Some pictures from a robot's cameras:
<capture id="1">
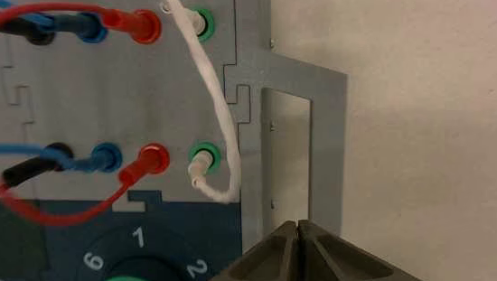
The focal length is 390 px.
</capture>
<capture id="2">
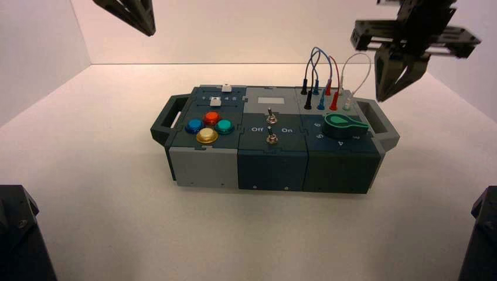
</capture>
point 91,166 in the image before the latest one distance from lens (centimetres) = 16.5
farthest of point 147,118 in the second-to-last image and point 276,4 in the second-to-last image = point 276,4 in the second-to-last image
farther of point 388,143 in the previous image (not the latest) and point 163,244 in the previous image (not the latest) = point 388,143 in the previous image (not the latest)
